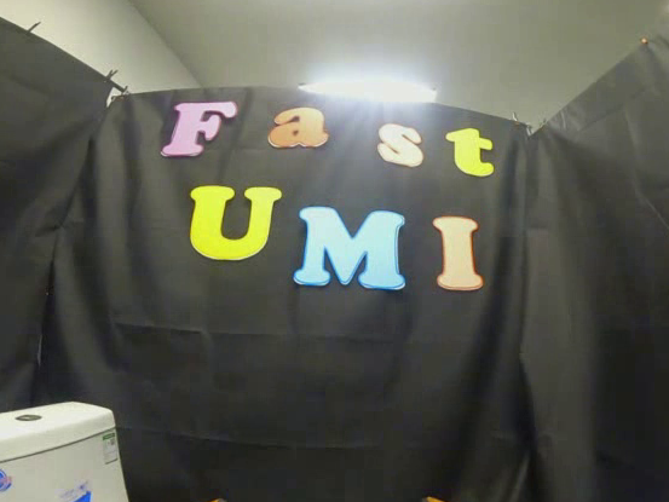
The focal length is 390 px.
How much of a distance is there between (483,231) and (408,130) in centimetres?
58.7

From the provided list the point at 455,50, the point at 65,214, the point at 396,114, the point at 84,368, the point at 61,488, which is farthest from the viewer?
the point at 455,50

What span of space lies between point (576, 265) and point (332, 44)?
2.296m

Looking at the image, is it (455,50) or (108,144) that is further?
(455,50)

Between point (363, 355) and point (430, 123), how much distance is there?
113.8 centimetres

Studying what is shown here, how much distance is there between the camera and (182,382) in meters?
1.150

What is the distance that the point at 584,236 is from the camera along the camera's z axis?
40.69 inches

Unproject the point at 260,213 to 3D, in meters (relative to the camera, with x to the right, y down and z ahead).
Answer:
(-0.264, -0.162, 1.397)

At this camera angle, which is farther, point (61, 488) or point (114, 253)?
point (114, 253)

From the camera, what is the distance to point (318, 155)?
1507mm

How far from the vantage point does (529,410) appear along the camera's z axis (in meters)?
0.996

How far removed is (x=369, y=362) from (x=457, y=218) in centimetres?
67.6

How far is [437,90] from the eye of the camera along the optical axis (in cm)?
262.5

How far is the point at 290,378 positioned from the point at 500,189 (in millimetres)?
1125

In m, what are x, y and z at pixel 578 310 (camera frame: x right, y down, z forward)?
(0.713, 0.160, 0.966)

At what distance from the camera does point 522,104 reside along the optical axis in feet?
8.177

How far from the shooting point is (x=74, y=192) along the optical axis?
133.2cm

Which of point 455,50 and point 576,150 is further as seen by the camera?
point 455,50

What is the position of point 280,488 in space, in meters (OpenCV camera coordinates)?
(-0.185, 0.873, 1.037)

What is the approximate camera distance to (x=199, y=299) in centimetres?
126.1

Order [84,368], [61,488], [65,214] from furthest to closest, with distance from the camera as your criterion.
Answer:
[65,214] > [84,368] > [61,488]

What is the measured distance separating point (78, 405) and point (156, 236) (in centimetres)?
79.9

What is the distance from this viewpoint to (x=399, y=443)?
43.30 inches
